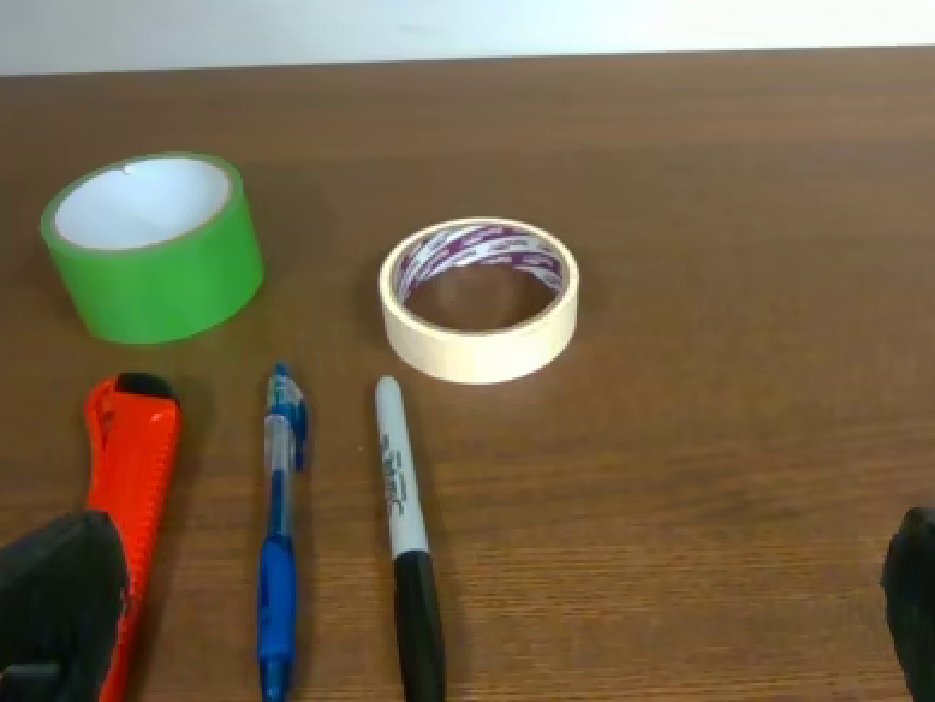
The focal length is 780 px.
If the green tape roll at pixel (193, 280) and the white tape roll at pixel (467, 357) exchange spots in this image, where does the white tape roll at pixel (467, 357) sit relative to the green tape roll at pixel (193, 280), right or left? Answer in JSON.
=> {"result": "left"}
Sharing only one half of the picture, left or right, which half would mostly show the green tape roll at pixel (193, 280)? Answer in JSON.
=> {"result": "left"}
